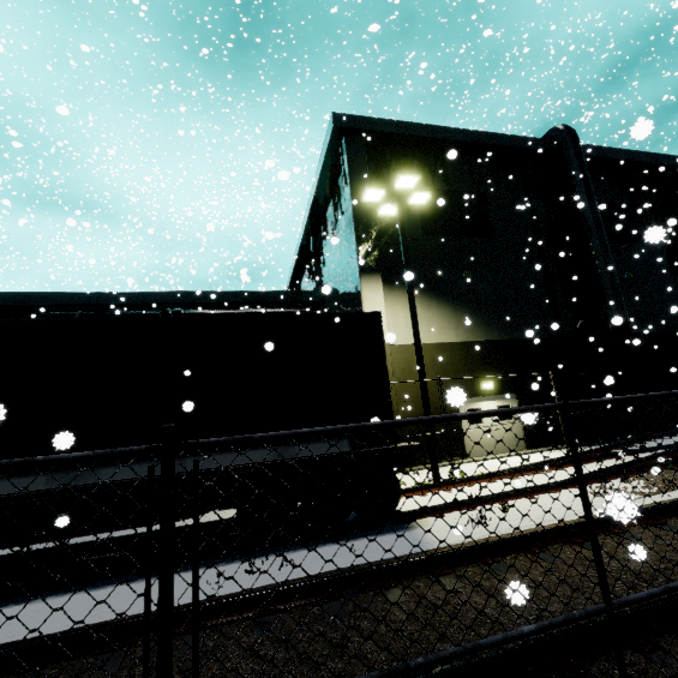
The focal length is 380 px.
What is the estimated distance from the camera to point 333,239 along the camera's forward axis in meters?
6.38

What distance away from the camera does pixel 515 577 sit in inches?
181

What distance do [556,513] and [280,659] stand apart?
19.1 ft

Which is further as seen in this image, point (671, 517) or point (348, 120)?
point (348, 120)

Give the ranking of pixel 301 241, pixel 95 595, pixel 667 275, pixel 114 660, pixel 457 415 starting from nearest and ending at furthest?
pixel 457 415
pixel 114 660
pixel 95 595
pixel 667 275
pixel 301 241

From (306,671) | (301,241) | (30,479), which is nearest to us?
(306,671)

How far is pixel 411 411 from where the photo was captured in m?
15.9

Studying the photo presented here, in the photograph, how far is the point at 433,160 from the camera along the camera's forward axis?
62.7ft

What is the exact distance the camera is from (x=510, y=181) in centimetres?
1994

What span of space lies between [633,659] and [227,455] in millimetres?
5531

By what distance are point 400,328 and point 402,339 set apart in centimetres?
49

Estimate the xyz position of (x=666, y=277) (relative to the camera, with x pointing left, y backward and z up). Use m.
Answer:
(-18.75, -20.98, 3.54)

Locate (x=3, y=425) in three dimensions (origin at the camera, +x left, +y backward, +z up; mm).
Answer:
(5060, -6100, -1286)

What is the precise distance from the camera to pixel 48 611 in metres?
5.27

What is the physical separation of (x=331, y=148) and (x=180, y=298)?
12648mm

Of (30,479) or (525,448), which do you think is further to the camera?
(525,448)

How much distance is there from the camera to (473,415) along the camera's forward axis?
2.03 meters

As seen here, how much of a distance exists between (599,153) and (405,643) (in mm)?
25771

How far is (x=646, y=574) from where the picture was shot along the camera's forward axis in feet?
14.0

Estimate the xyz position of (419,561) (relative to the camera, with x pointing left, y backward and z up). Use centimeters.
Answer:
(-103, -492, -280)

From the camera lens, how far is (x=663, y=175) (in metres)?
22.1

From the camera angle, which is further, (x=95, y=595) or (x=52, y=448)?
(x=52, y=448)

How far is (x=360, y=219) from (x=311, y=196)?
294 inches
